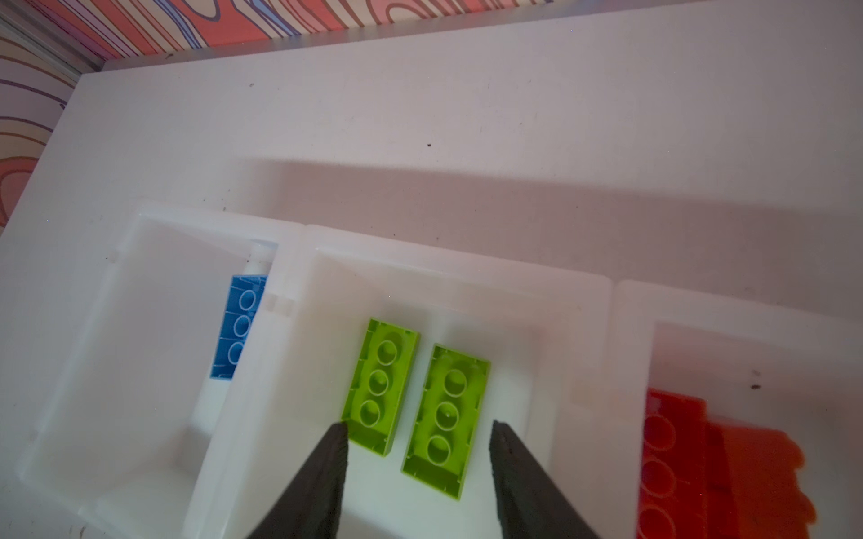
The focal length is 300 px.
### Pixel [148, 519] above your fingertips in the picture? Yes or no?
No.

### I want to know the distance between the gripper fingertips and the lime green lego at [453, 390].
7.4 centimetres.

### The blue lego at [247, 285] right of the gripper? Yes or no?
No.

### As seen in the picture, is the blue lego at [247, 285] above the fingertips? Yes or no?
Yes.

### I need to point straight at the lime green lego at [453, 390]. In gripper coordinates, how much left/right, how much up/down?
Right: 2.2 centimetres, down: 4.2 centimetres.

